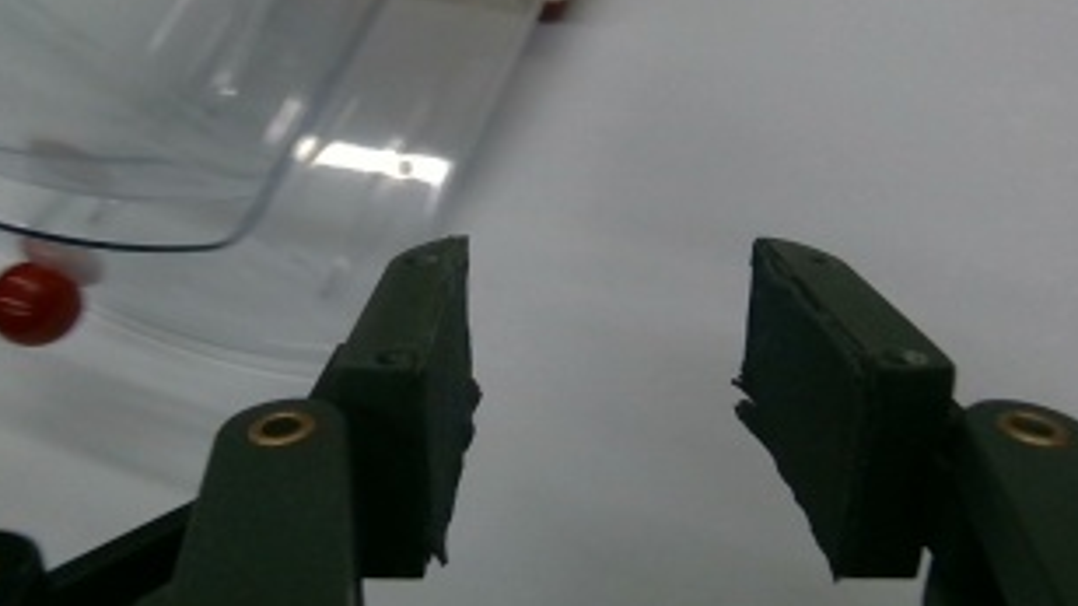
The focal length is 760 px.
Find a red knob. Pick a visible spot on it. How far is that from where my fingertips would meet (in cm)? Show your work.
Where the fingertips would meet: pixel (608, 296), depth: about 11.2 cm
Red knob: pixel (36, 303), depth: about 15.0 cm
Forward = object depth - fingertip depth = 15.0 - 11.2 = 3.8 cm
Right of the fingertips: about -11.1 cm
Down from the fingertips: about 0.4 cm
Distance = sqrt(forward^2 + right^2 + down^2) = sqrt(3.8^2 + (-11.1)^2 + 0.4^2) = 11.7 cm
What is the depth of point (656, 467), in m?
0.15
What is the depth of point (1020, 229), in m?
0.17
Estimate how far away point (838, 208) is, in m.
0.18
